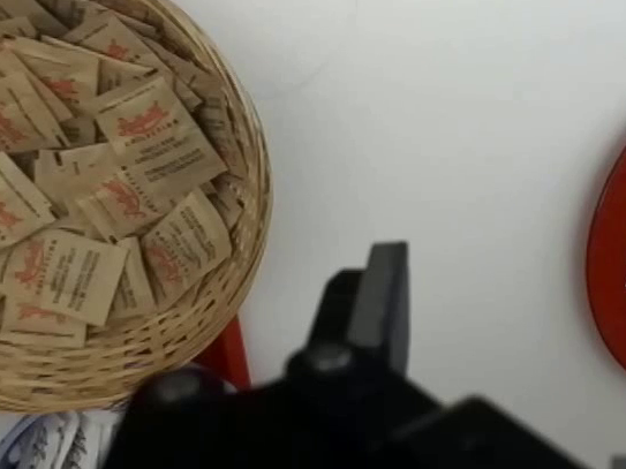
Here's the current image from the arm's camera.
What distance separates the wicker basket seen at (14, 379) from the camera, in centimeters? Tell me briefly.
About 50.9 centimetres.
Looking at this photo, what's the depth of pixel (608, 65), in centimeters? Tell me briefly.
Pixel (608, 65) sits about 52.2 centimetres away.
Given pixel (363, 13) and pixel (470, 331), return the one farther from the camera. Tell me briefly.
Pixel (470, 331).
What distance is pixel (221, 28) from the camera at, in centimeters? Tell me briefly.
Somewhere near 49.5 centimetres.
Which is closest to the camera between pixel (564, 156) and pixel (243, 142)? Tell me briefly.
That's pixel (243, 142).
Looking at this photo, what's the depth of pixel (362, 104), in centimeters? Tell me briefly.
Approximately 51.7 centimetres.
